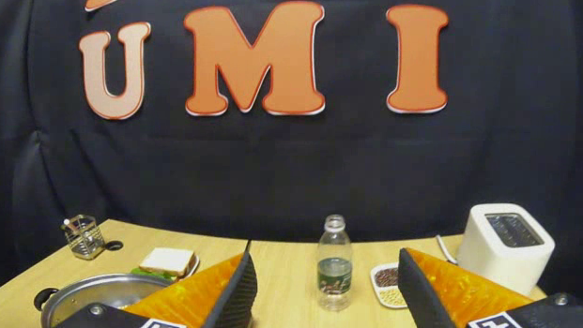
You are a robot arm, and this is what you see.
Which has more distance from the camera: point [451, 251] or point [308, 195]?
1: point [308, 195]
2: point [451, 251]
1
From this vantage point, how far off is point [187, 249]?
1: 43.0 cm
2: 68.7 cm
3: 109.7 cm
2
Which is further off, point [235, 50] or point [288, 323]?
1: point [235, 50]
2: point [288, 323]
1
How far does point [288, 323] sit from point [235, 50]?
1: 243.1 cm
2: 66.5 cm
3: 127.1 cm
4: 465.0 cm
2
